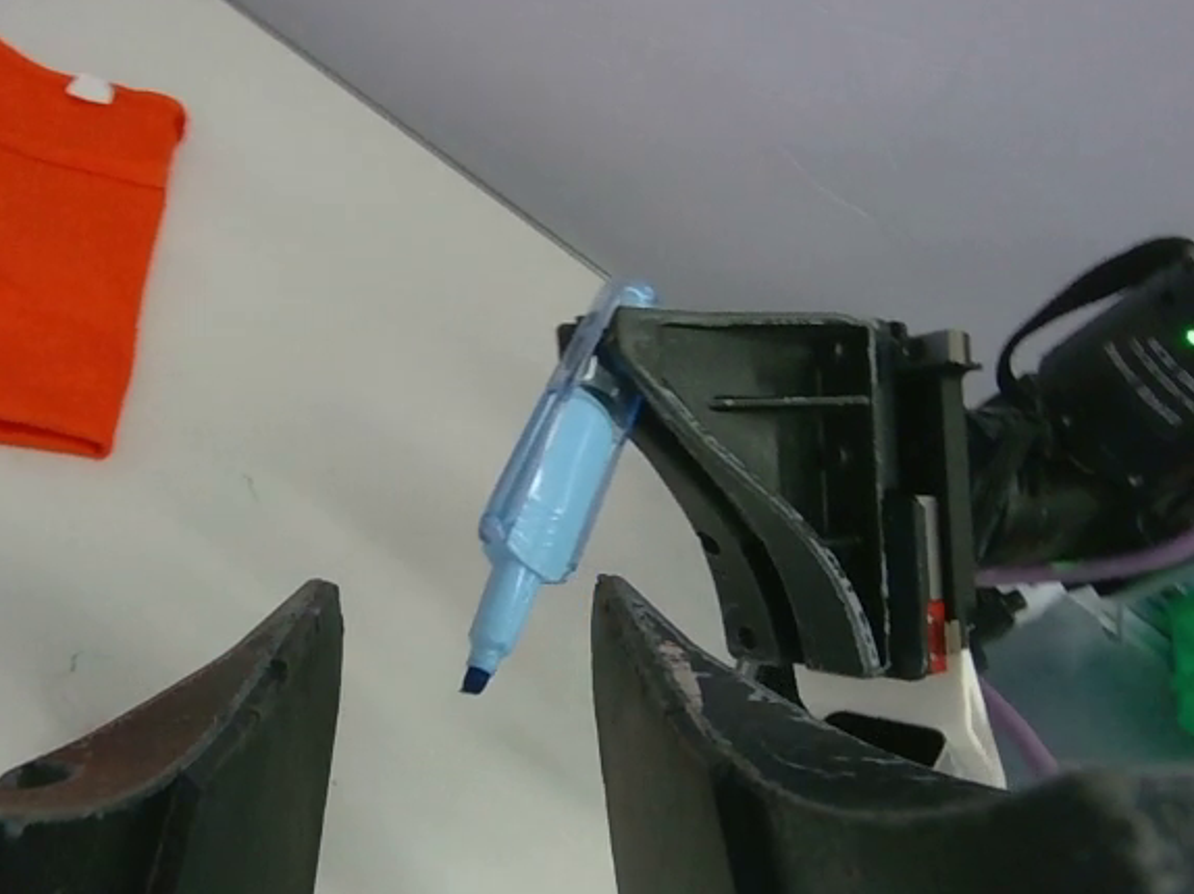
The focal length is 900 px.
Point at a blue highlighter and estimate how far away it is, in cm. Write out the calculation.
Position in the image: (550, 489)
Edges: (468, 693), (631, 284)
Apparent size = sqrt((631 - 468)^2 + (693 - 284)^2) = 440 px
True size ≈ 11.2 cm
Distance from the camera = focal length * true size / apparent size = 900 * 11.2 / 440 = 22.9 cm
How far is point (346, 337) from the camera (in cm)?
60.1
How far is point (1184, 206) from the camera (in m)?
0.604
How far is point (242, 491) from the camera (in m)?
0.508
